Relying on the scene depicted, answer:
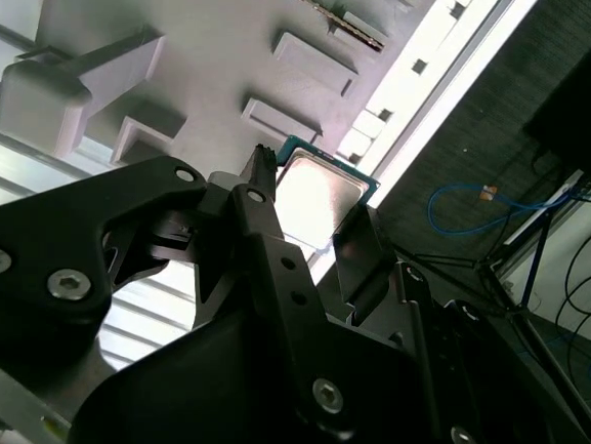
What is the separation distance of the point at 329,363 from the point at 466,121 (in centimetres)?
125.3

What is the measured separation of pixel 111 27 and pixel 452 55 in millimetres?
231

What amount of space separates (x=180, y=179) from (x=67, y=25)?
0.744 feet

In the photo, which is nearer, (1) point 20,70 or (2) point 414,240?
(1) point 20,70

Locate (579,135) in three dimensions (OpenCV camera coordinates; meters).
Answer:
(0.732, -0.222, 1.059)

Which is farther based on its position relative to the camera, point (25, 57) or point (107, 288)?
point (25, 57)

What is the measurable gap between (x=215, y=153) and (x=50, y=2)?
0.143 m

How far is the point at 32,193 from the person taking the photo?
33.3cm

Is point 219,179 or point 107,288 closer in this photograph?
point 107,288

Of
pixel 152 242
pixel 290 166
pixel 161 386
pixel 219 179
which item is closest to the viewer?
pixel 161 386

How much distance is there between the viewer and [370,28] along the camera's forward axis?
0.253 m

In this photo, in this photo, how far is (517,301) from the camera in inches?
51.71

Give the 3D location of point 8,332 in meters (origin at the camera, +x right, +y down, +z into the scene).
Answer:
(-0.045, 0.017, 0.061)

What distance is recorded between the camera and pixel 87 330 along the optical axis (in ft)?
0.211

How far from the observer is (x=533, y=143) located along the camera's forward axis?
121.7 cm

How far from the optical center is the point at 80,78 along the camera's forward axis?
164mm

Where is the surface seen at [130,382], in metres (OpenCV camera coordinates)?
(-0.025, 0.024, 0.060)

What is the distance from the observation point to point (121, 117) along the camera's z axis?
29.4 centimetres

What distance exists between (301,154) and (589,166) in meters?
1.102

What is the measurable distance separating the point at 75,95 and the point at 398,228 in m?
1.301

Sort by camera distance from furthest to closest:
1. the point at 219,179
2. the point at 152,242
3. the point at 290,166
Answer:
the point at 290,166 → the point at 219,179 → the point at 152,242

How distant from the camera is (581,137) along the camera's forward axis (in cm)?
105.0

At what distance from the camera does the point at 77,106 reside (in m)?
0.152
